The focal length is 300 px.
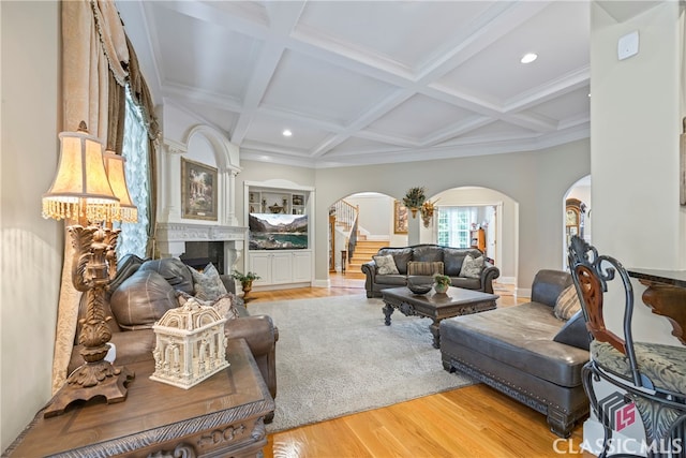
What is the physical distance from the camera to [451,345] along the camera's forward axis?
102 inches

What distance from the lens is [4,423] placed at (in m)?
0.97

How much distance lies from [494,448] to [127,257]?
3.00m

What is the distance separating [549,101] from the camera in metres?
4.16

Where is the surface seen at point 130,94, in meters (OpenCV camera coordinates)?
(-1.91, -1.20, 2.65)

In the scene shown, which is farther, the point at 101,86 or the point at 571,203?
the point at 571,203

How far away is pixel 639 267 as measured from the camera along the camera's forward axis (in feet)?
5.20

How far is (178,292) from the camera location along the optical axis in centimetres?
215

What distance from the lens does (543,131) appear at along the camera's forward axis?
5.18 meters

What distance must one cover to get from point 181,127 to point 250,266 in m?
3.06

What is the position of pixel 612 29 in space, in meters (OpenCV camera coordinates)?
(1.55, -1.15, 1.70)

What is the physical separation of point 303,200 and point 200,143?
2.80 meters

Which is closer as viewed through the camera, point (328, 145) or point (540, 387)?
point (540, 387)

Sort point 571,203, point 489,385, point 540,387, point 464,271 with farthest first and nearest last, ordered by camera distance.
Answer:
1. point 571,203
2. point 464,271
3. point 489,385
4. point 540,387

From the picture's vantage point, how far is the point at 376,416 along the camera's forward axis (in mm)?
2029

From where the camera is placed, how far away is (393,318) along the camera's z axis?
435cm

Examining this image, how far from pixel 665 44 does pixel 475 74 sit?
211 centimetres

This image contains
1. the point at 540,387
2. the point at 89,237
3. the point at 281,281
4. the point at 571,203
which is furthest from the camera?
the point at 571,203

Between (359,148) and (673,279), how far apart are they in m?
5.79

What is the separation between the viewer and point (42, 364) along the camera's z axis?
3.90 ft

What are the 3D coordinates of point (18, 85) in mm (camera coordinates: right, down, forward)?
(-1140, -505, 1038)

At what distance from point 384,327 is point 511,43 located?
136 inches

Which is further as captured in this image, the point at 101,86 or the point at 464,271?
the point at 464,271
